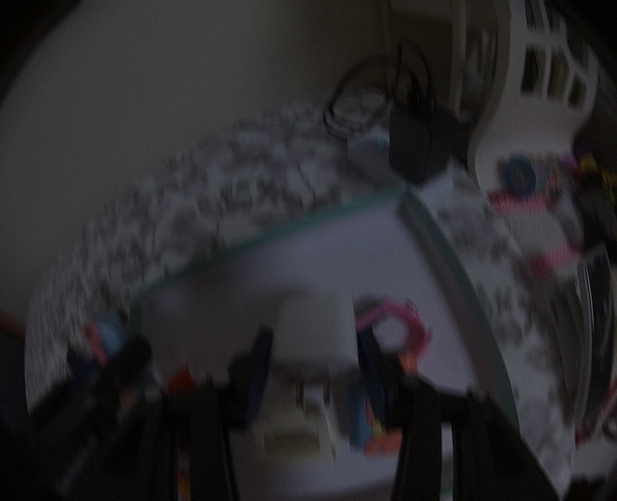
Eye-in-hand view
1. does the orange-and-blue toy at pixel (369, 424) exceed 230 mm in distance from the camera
No
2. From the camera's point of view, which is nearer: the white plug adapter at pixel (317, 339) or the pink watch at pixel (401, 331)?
white plug adapter
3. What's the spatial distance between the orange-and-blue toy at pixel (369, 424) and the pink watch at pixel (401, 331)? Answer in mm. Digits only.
73
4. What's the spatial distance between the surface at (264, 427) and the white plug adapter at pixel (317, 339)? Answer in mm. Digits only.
87
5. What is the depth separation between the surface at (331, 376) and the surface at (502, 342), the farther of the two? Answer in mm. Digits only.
38
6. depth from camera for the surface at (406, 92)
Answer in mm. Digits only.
312
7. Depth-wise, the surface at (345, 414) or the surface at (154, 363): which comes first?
surface at (345, 414)
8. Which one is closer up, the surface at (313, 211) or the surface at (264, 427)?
surface at (264, 427)
